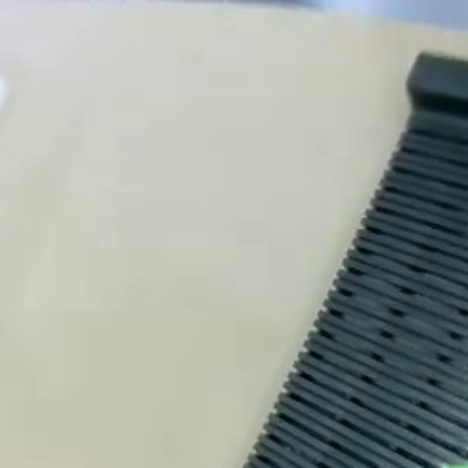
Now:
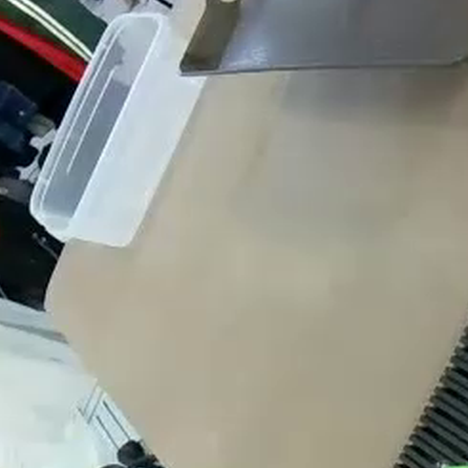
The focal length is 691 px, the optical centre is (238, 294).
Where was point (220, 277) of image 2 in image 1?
[13, 324]
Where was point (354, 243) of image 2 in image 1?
[157, 296]
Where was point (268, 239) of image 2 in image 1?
[64, 286]
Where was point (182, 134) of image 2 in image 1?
out of view
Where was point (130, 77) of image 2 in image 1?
out of view
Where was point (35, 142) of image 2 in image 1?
out of view
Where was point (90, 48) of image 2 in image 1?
out of view
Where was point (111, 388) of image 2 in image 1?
out of view
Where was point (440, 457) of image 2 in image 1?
out of view
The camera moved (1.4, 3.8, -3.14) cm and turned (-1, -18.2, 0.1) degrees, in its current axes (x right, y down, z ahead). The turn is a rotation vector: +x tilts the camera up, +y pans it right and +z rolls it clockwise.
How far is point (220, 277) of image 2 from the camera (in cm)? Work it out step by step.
Same point in image 1: (13, 324)
Lens distortion: too large to triangulate
Depth by eye ≈ 76.1 cm
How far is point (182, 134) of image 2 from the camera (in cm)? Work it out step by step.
Same point in image 1: out of view, so can't triangulate
Depth by eye ≈ 92.6 cm
